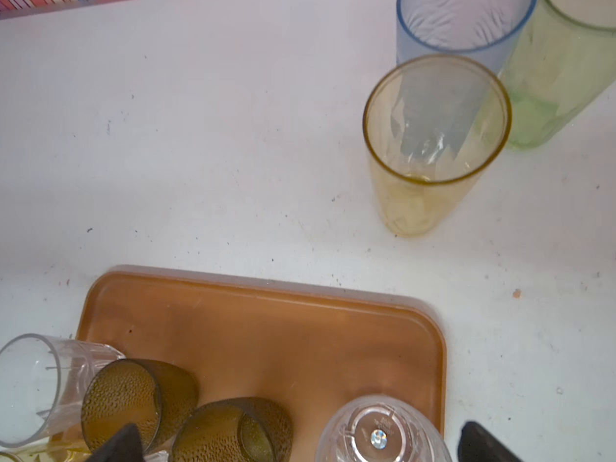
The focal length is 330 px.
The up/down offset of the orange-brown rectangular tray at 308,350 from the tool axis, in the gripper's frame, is 13.3 centimeters down.
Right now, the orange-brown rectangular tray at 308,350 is 22.4 centimeters from the gripper tips.
